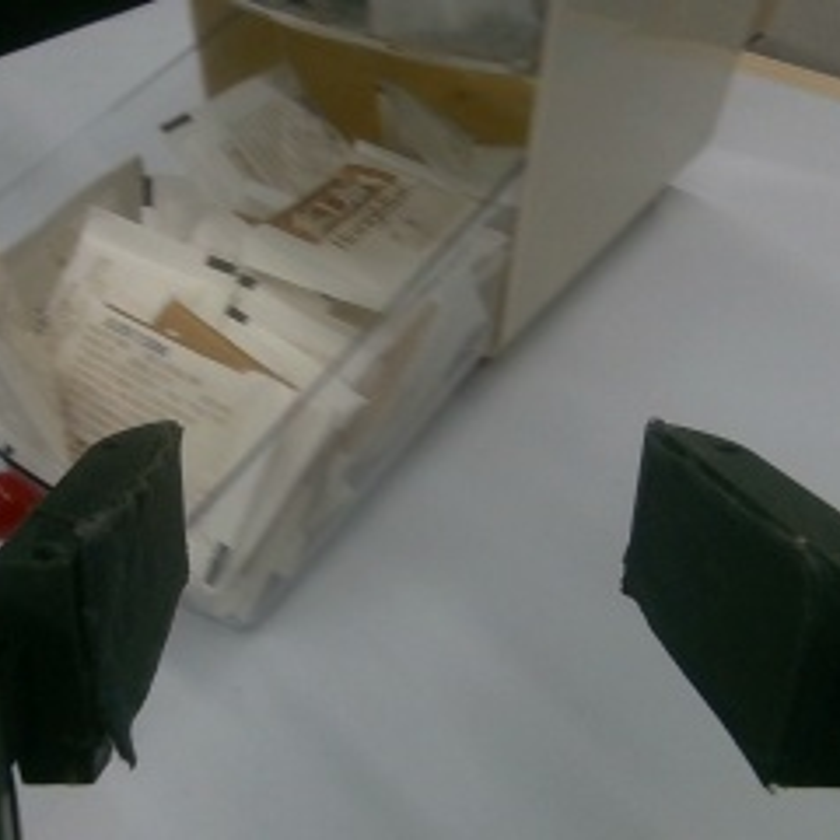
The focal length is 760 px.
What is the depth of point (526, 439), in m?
0.232
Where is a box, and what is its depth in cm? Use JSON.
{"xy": [603, 113], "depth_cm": 20.3}
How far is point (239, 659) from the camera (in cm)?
19.0
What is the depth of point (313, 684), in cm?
18.5
